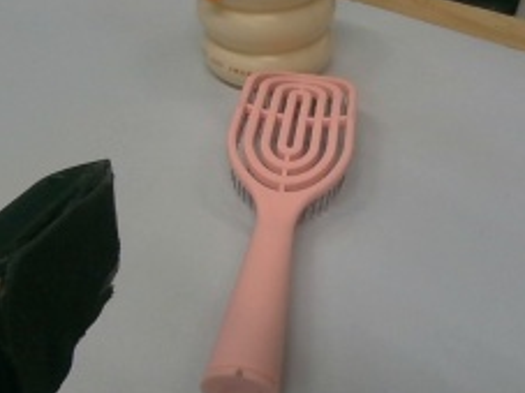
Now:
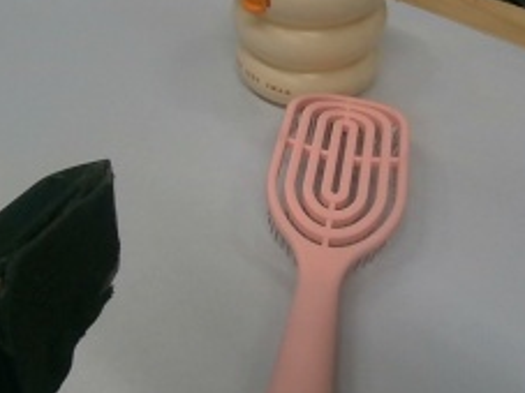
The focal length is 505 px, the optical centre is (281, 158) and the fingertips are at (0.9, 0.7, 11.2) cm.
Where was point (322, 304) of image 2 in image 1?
[277, 240]
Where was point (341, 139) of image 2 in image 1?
[295, 105]
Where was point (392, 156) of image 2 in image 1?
[340, 115]
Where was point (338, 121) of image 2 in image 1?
[293, 91]
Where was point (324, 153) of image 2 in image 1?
[280, 116]
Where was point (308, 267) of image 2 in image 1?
[265, 209]
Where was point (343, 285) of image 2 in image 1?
[298, 225]
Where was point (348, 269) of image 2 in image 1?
[302, 211]
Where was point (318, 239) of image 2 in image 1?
[274, 185]
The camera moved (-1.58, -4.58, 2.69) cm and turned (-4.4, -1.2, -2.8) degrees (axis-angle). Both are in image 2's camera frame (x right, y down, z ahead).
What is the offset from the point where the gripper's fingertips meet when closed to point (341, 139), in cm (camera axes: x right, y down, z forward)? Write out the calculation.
Same point in image 1: (295, 105)
Lens distortion: small
Without the rotation = (295, 105) rotated by (4.4, 1.2, 2.8) degrees = (309, 66)
Parallax in y = 66 - 139 = -73 px
Pixels from centre = 66 - 158 = -92 px
Depth = (focal length * move down - pixels from centre * move ahead) / parallax = (505 * (-4.58) - (-92) * 2.69) / (-73) = (-2312.9 - (-247.48)) / (-73) = -2065.42 / (-73) = 28.3 cm
Right of the camera = (x - centre x) * depth / focal length = (341 - 281) * 28.3 / 505 = 3.4 cm
Down from the camera = (y - centre y) * depth / focal length = (139 - 158) * 28.3 / 505 = -1.1 cm
Offset = (right, down, depth) - fingertips = (3.4, -1.1, 28.3) - (0.9, 0.7, 11.2) = (2.5, -1.8, 17.1) cm
If I closed now, would that point be between the fingertips? no
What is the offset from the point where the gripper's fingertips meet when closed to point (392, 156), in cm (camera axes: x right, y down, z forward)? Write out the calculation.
Same point in image 1: (340, 115)
Lens distortion: small
Without the rotation = (340, 115) rotated by (4.4, 1.2, 2.8) degrees = (354, 79)
Parallax in y = 79 - 156 = -77 px
Pixels from centre = 79 - 158 = -79 px
Depth = (focal length * move down - pixels from centre * move ahead) / parallax = (505 * (-4.58) - (-79) * 2.69) / (-77) = (-2312.9 - (-212.51)) / (-77) = -2100.39 / (-77) = 27.3 cm
Right of the camera = (x - centre x) * depth / focal length = (392 - 281) * 27.3 / 505 = 6.0 cm
Down from the camera = (y - centre y) * depth / focal length = (156 - 158) * 27.3 / 505 = -0.1 cm
Offset = (right, down, depth) - fingertips = (6.0, -0.1, 27.3) - (0.9, 0.7, 11.2) = (5.1, -0.8, 16.1) cm
If I closed now, would that point be between the fingertips? no
